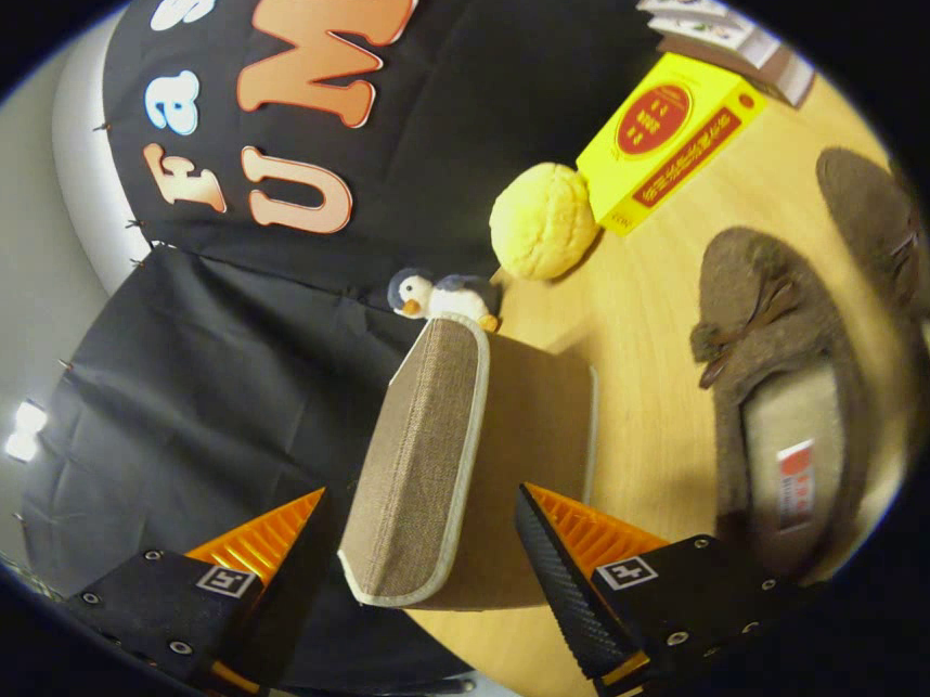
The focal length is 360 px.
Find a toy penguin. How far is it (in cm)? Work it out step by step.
Position in the image: (423, 298)
Endpoints: (388, 287), (497, 306)
Span in pixels = sqrt((497 - 388)^2 + (306 - 287)^2) = 111 px
Physical span ≈ 19.7 cm
Depth = focal length * physical span / span in pixels = 360 * 19.7 / 111 = 63.9 cm
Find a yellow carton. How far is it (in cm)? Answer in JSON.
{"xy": [659, 128], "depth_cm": 22.8}
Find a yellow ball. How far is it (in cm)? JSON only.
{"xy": [543, 228], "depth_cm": 35.2}
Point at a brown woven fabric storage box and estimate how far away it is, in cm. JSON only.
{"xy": [486, 417], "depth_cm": 24.8}
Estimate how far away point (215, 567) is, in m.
0.07
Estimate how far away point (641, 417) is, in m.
0.22
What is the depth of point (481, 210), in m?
0.70
